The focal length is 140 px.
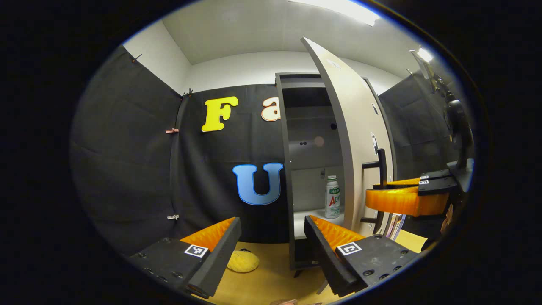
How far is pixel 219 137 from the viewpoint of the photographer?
0.924m

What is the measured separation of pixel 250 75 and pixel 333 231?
4.750 ft

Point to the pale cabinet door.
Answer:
[344, 140]

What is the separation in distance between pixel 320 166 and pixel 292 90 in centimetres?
44.0

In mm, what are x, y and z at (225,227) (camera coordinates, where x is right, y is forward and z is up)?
(-46, 118, -87)

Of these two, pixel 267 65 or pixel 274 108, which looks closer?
pixel 274 108

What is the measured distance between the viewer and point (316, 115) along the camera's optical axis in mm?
708

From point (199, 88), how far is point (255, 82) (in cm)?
59.0

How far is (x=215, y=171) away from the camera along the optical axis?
87.3 centimetres

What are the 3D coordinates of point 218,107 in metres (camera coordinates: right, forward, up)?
(-0.407, 0.970, 0.427)

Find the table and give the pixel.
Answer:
(271,279)

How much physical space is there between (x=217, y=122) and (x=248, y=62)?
984 mm

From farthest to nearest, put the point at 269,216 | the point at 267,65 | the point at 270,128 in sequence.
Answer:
the point at 267,65 > the point at 270,128 > the point at 269,216

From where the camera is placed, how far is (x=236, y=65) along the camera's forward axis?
1.201 meters

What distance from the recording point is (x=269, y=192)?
840 millimetres

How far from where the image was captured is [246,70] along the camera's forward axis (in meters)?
1.163

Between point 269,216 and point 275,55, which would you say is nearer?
point 269,216

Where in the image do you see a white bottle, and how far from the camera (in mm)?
(332, 197), 485 mm

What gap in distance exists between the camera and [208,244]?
8.0 centimetres

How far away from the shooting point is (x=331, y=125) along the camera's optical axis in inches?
27.15
